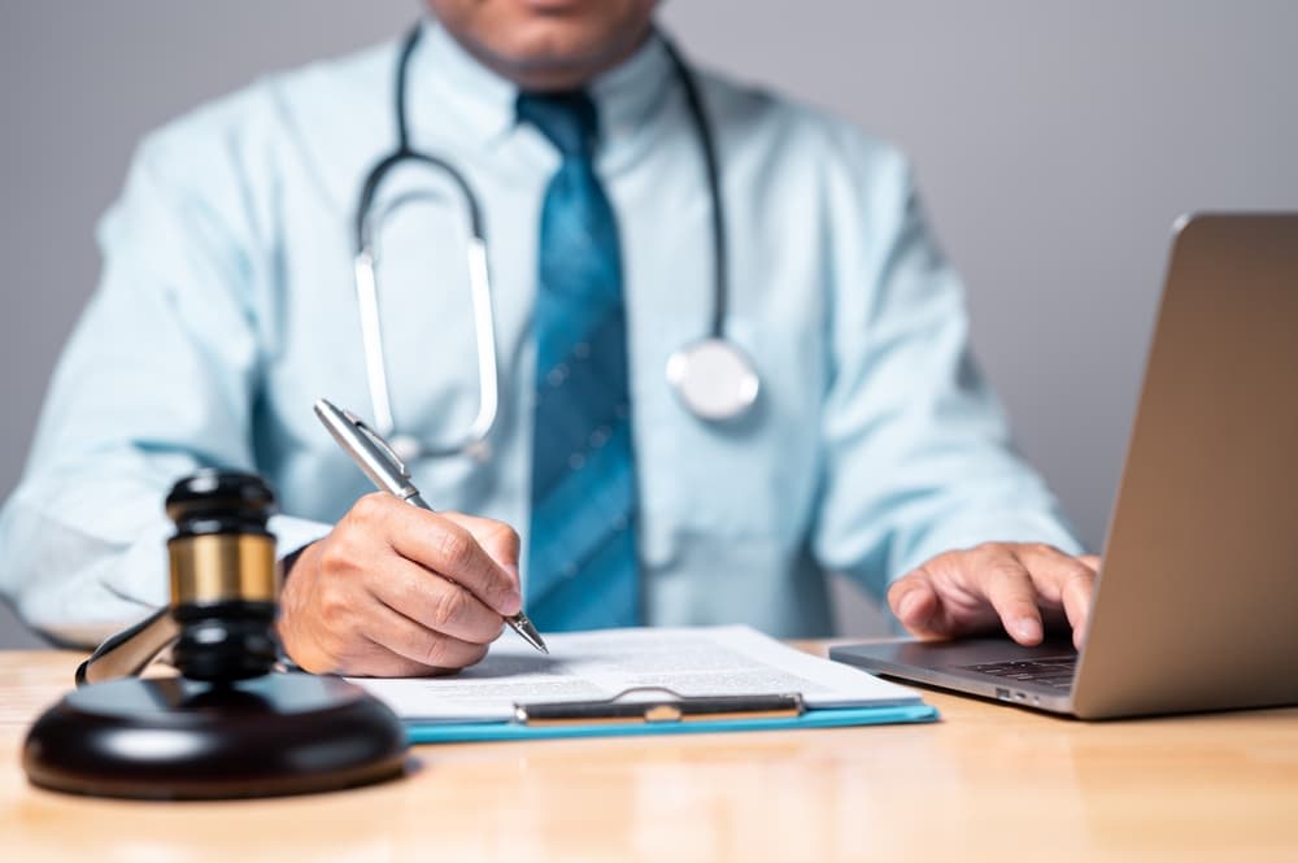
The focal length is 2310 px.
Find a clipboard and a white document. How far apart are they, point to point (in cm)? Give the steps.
Clipboard: pixel (662, 718), depth ≈ 82.2 cm
White document: pixel (631, 670), depth ≈ 90.5 cm
Offset in the image plane ≈ 1.4 cm
Depth offset = 90.5 - 82.2 = 8.3 cm
Straight-line distance = sqrt(offset in the image plane^2 + depth offset^2) = sqrt(1.4^2 + 8.3^2) = 8.4 cm
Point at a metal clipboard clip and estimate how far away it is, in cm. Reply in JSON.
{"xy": [660, 707], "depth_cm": 82.0}
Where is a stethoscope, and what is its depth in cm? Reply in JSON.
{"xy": [689, 365], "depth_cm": 146.0}
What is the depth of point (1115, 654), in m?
0.83
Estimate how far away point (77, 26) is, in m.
1.81
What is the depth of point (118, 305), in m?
1.42
